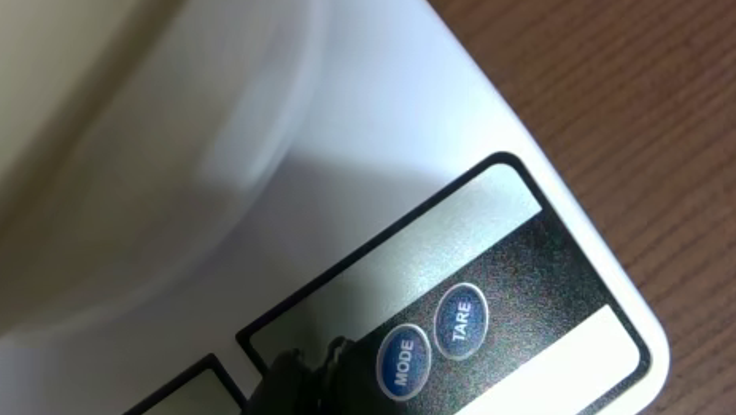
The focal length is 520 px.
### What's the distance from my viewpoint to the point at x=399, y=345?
The point at x=399, y=345 appears at a camera distance of 106 mm.

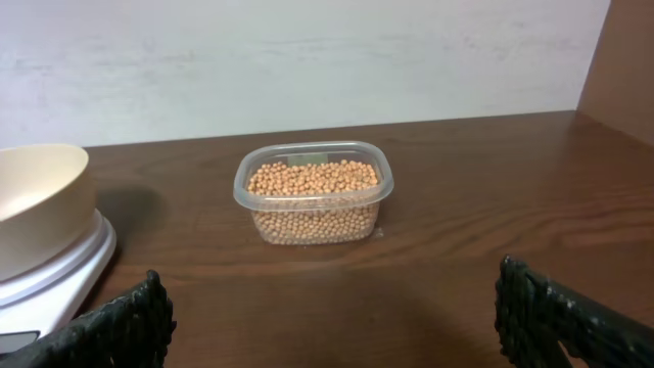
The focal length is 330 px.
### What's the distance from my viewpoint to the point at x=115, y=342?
The point at x=115, y=342 appears at a camera distance of 78 mm.

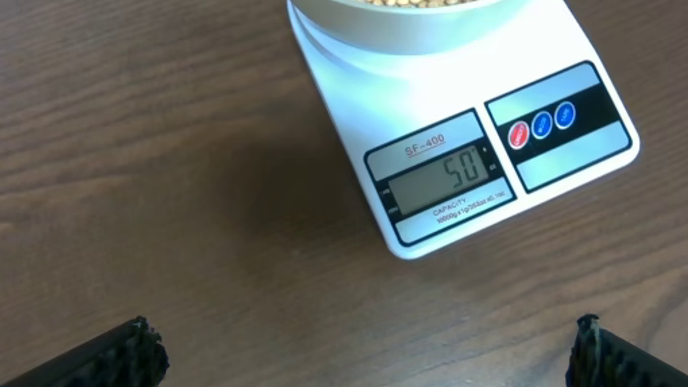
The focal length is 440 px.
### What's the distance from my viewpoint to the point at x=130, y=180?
The point at x=130, y=180 appears at a camera distance of 265 mm.

